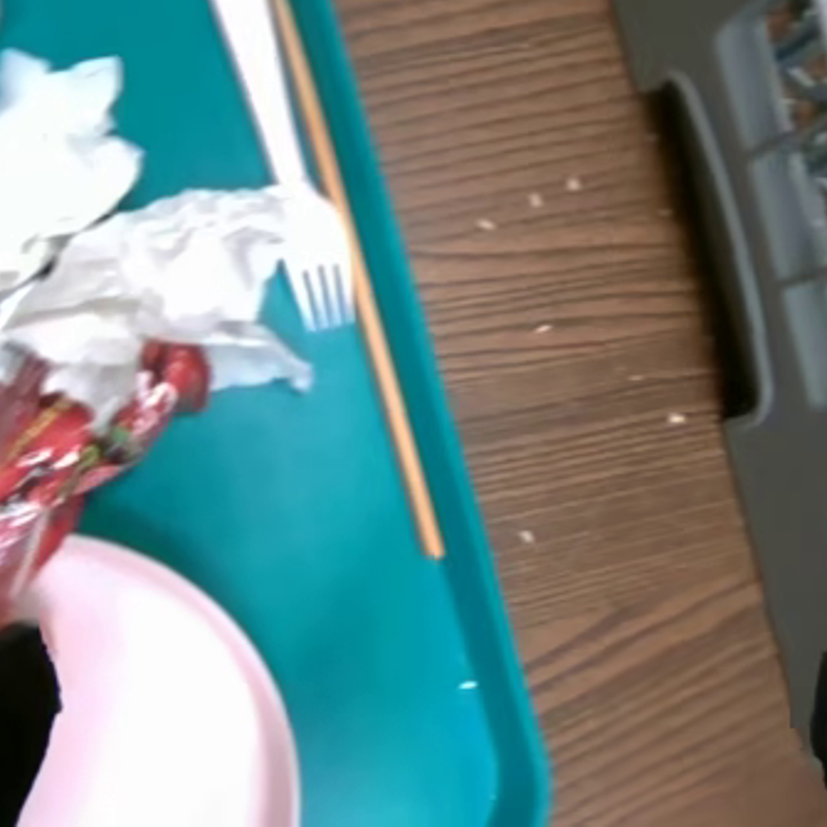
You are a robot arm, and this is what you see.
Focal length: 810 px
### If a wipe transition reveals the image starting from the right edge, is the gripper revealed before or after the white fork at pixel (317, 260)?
Before.

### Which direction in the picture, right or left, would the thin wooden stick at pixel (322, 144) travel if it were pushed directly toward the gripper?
Right.

